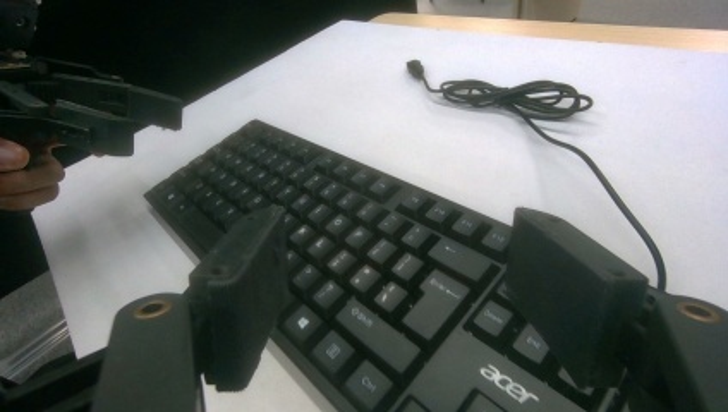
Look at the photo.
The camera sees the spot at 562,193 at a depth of 9.4 inches.
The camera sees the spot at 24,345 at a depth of 44.1 inches.
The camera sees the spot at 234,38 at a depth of 21.7 inches.
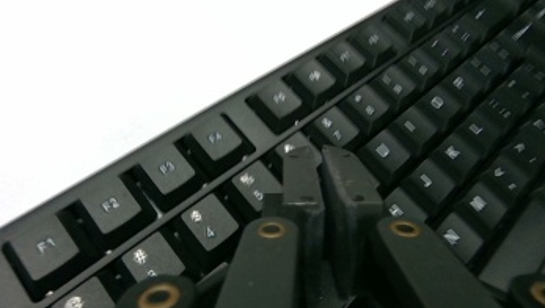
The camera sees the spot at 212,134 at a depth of 4.6 inches.
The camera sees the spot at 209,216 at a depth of 4.1 inches.
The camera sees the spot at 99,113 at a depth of 5.6 inches.
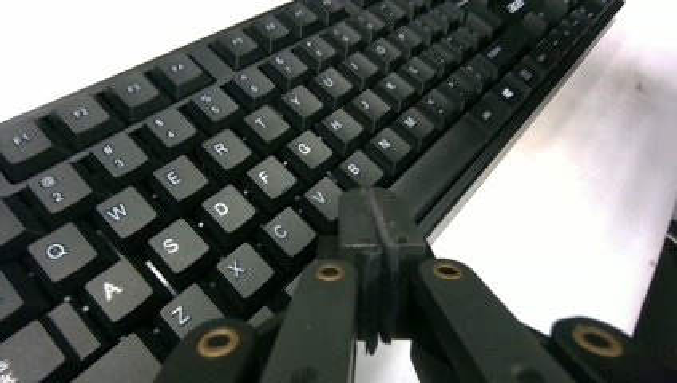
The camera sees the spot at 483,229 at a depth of 6.2 inches.
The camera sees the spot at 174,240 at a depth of 4.2 inches.
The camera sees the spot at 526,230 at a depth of 6.4 inches.
